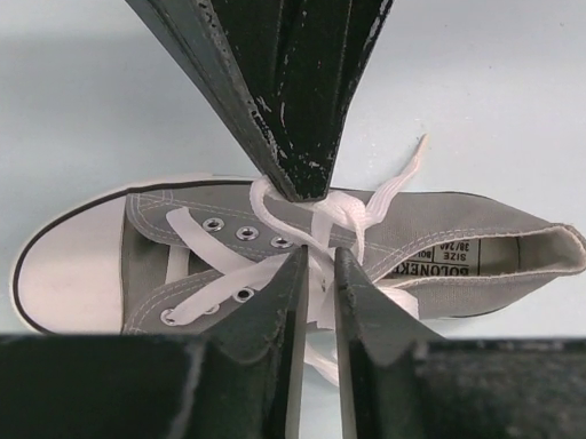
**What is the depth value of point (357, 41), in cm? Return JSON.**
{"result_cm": 11.3}

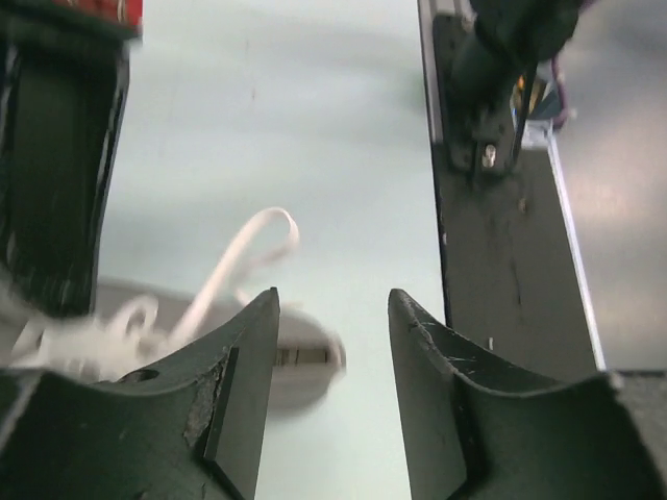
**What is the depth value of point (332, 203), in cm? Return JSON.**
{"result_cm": 33.8}

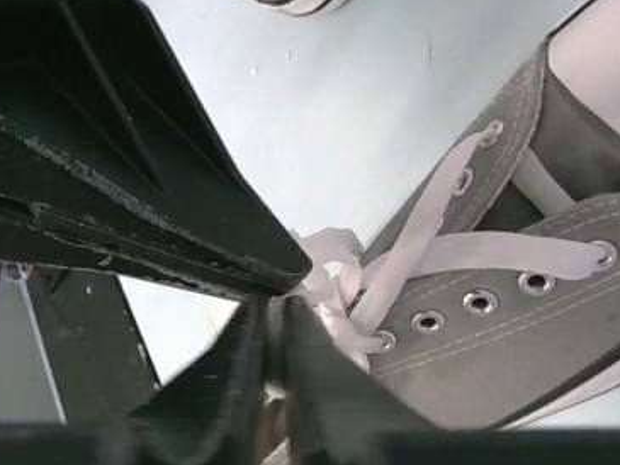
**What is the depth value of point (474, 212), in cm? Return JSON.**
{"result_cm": 18.7}

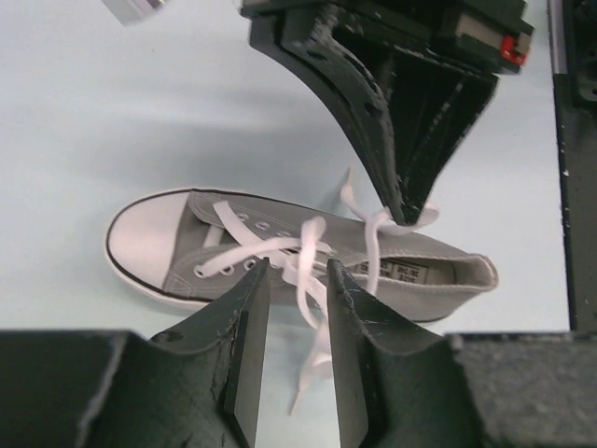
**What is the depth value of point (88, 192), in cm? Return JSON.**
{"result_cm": 29.9}

